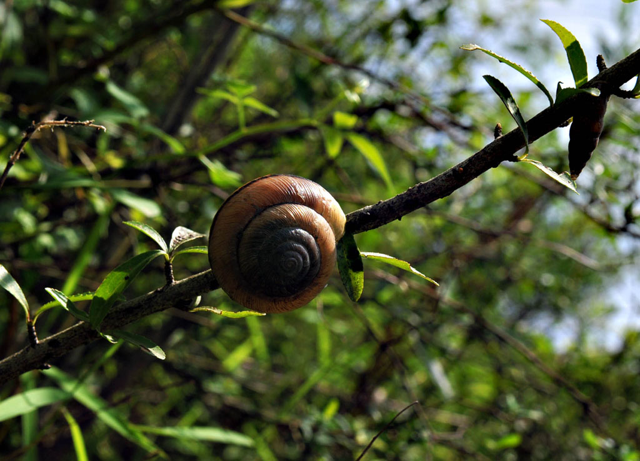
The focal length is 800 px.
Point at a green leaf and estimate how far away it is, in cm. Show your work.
Pixel: (101, 408)
Endpoints: (49, 369), (161, 452)
Size in pixels = √((161 − 49)² + (452 − 369)²) = 139 px
Physical size ≈ 4.0 cm
Depth = focal length × physical size ÷ size in pixels = 800 × 4.0 ÷ 139 = 23.0 cm
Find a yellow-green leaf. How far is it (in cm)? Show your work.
Pixel: (397, 264)
Endpoints: (361, 251), (438, 284)
Size in pixels = √((438 − 361)² + (284 − 251)²) = 84 px
Physical size ≈ 1.6 cm
Depth = focal length × physical size ÷ size in pixels = 800 × 1.6 ÷ 84 = 15.2 cm
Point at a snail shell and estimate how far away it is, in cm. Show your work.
Pixel: (275, 243)
Endpoints: (234, 300), (316, 184)
Size in pixels = √((316 − 234)² + (300 − 184)²) = 142 px
Physical size ≈ 2.8 cm
Depth = focal length × physical size ÷ size in pixels = 800 × 2.8 ÷ 142 = 15.8 cm
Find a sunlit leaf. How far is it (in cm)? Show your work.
Pixel: (201, 434)
Endpoints: (135, 426), (252, 440)
Size in pixels = √((252 − 135)² + (440 − 426)²) = 118 px
Physical size ≈ 3.8 cm
Depth = focal length × physical size ÷ size in pixels = 800 × 3.8 ÷ 118 = 25.8 cm
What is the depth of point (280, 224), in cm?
16.0
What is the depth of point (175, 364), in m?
0.34
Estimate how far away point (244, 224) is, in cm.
15.9
